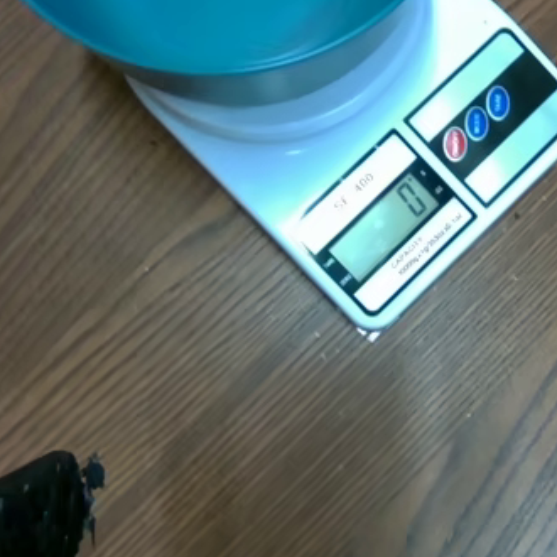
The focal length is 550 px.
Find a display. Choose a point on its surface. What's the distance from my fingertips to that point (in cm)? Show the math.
Where the fingertips would meet: pixel (349, 484), depth ~ 9.5 cm
Display: pixel (407, 205), depth ~ 25.0 cm
Ahead = object depth - fingertip depth = 25.0 - 9.5 = 15.5 cm
Right of the fingertips ~ 2.5 cm
Down from the fingertips ~ -7.2 cm
Distance = sqrt(ahead**2 + right**2 + down**2) = sqrt(15.5**2 + 2.5**2 + (-7.2)**2) = 17.3 cm
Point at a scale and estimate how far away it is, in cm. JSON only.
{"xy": [377, 169], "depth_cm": 24.9}
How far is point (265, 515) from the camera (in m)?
0.250
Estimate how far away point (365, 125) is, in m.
0.250
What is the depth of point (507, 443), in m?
0.255
